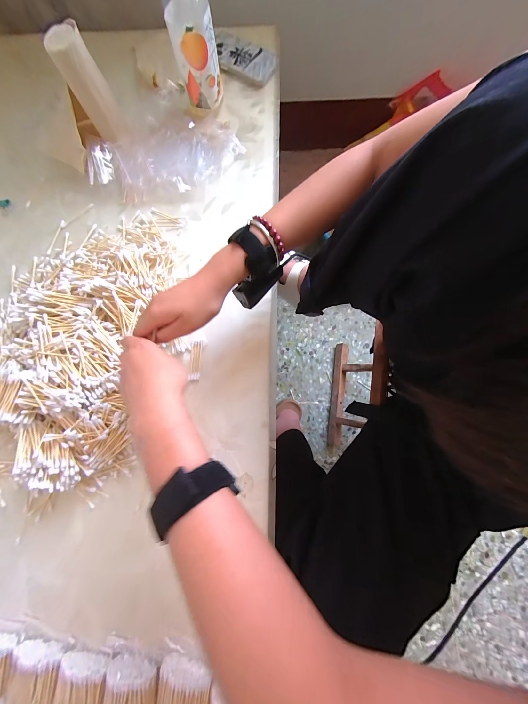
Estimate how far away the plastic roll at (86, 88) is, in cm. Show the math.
Opposite edges: (54, 25), (116, 142)
Actual size ≈ 20.7 cm
Size in the image = √((116 - 54)² + (142 - 25)²) = 132 px
Focal length ≈ 250 px
Depth = focal length × actual size / size in the image = 250 × 20.7 / 132 = 39.2 cm
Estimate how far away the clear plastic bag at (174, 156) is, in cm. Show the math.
Opposite edges: (91, 185), (239, 141)
Actual size ≈ 27.4 cm
Size in the image = √((239 - 91)² + (185 - 141)²) = 154 px
Depth = focal length × actual size / size in the image = 250 × 27.4 / 154 = 44.5 cm
